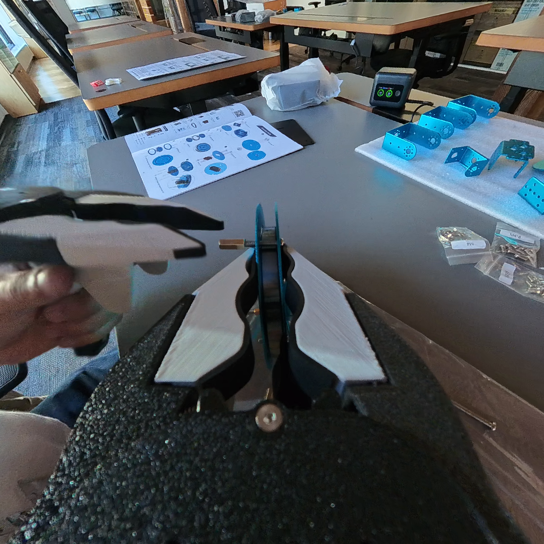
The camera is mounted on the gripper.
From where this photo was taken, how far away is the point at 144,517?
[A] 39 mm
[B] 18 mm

A

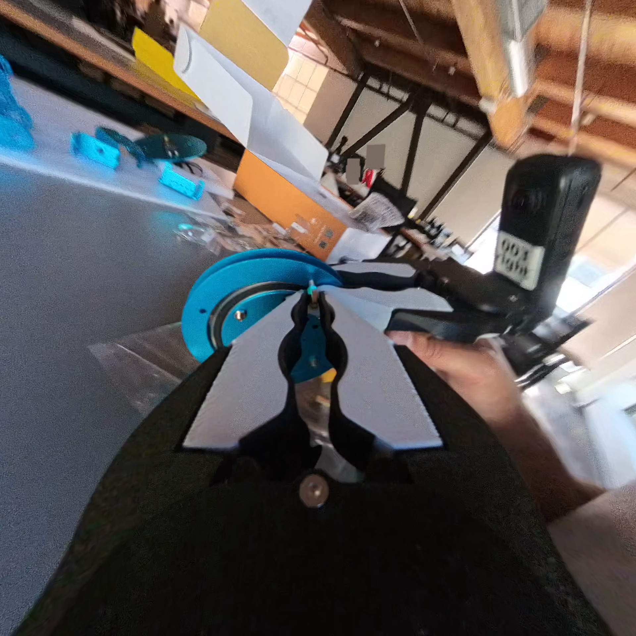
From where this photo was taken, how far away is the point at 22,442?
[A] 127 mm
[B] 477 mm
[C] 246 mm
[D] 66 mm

A

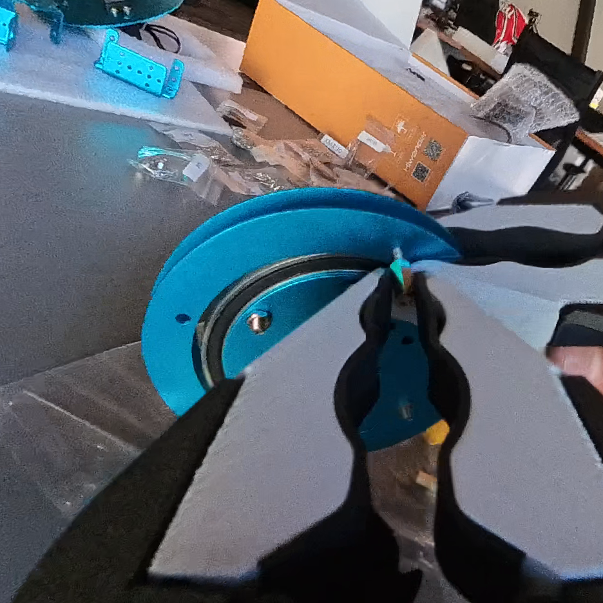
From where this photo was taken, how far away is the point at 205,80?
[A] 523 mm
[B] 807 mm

A

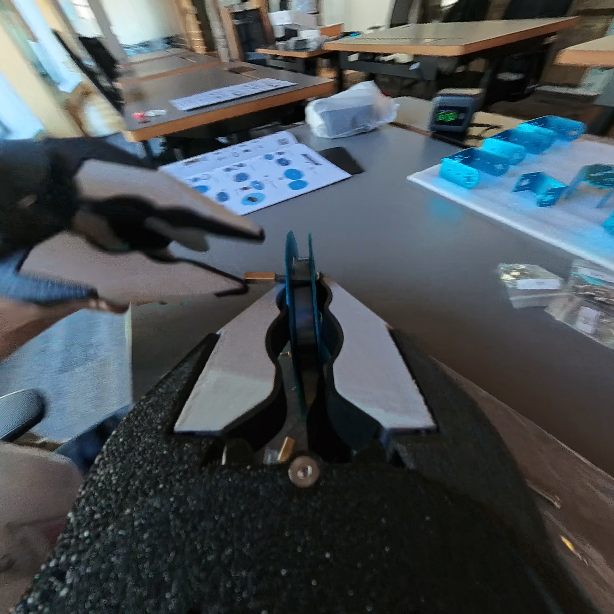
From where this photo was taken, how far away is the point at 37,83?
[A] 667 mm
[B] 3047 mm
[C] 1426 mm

B

